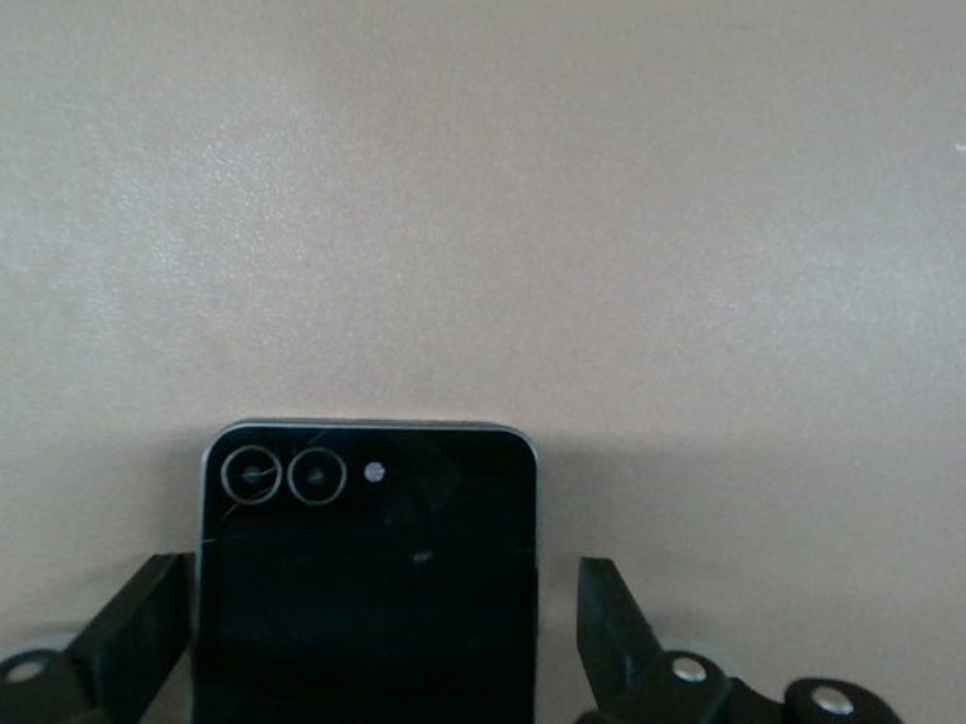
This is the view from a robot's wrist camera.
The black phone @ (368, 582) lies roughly 2.5 cm from the fingertips.
